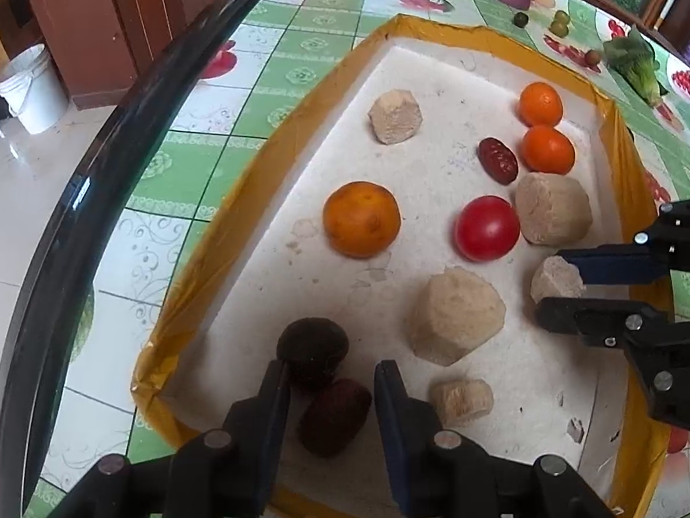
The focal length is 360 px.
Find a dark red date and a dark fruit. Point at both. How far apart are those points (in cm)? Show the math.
Dark red date: at (496, 156), depth ~ 17.9 cm
Dark fruit: at (314, 344), depth ~ 12.4 cm
Gap across the image ~ 13.5 cm
Depth gap = 17.9 - 12.4 = 5.5 cm
Distance = sqrt(gap across the image**2 + depth gap**2) = sqrt(13.5**2 + 5.5**2) = 14.6 cm
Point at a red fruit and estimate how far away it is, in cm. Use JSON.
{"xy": [486, 230], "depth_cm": 14.4}
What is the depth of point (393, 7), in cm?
28.2
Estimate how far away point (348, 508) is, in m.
0.11
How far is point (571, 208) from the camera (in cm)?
14.6
